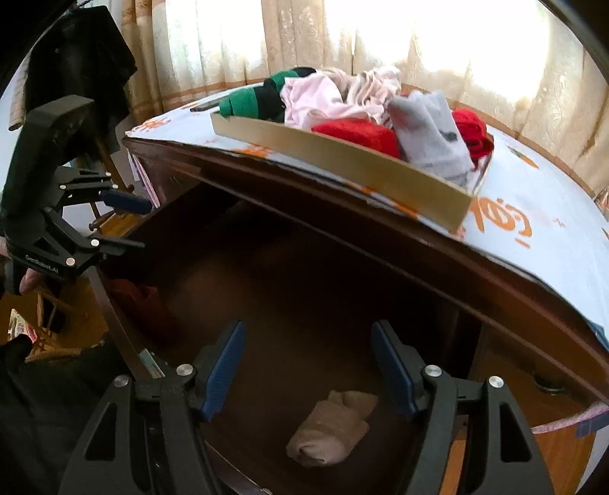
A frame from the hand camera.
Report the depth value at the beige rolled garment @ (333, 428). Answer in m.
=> 0.153 m
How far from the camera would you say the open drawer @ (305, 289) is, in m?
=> 0.274 m
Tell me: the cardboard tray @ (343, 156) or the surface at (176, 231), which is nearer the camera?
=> The cardboard tray @ (343, 156)
